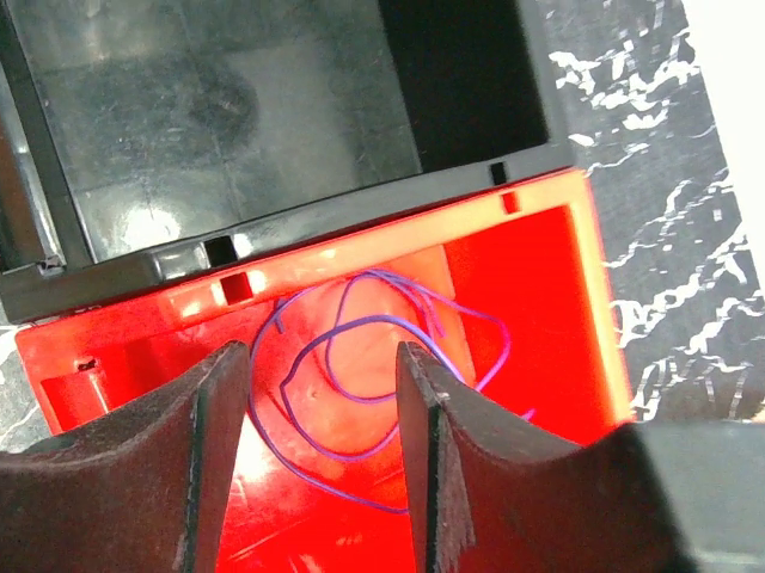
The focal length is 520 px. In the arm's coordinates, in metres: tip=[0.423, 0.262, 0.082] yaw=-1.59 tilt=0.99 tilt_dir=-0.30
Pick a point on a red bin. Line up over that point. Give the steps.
Red bin: pixel (545, 275)
Where the gripper would land: (263, 344)
Error right in the picture ≈ 0.093 m
Error up in the picture ≈ 0.025 m
Picture right, in the arm's axes = (cos(yaw), sin(yaw)) = (cos(-1.59), sin(-1.59)) = (-0.019, -1.000)
Picture up, in the arm's axes = (-sin(yaw), cos(yaw)) = (1.000, -0.019)
Move = error right · picture right + error up · picture up = 0.093 · (-0.019, -1.000) + 0.025 · (1.000, -0.019) = (0.023, -0.093) m
Goal = tip + move = (0.423, 0.262) + (0.023, -0.093) = (0.446, 0.169) m
Distance to move = √(0.023² + (-0.093)²) = 0.096 m
Lined up before the move (within 0.02 m)? 0.096 ≥ 0.02, so no
